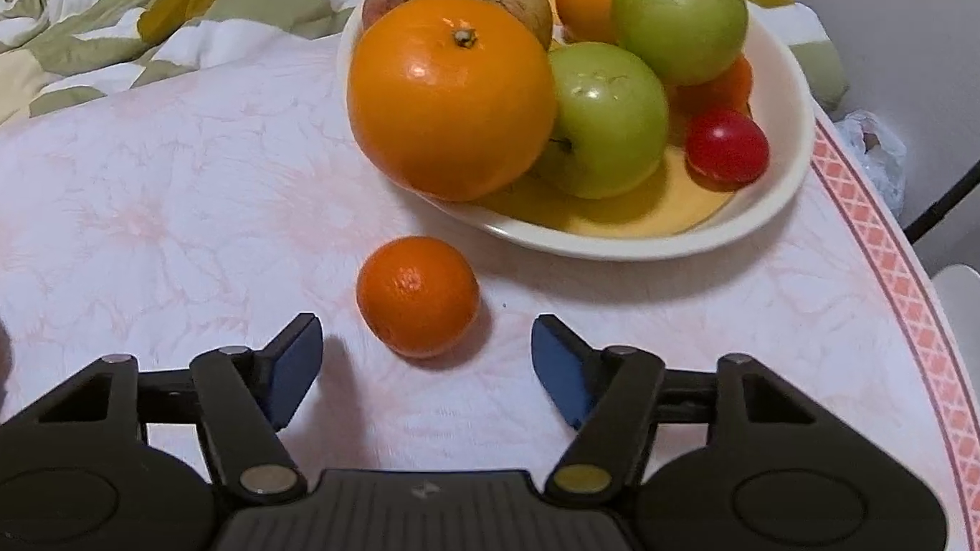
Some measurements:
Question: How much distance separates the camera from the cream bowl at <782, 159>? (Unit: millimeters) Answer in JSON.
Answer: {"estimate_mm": 169}

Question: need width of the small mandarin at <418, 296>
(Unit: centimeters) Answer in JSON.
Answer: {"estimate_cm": 3.5}

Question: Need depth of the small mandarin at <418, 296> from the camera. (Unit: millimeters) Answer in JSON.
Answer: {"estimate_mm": 148}

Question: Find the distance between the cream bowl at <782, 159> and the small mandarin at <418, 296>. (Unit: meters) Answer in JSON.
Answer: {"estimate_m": 0.145}

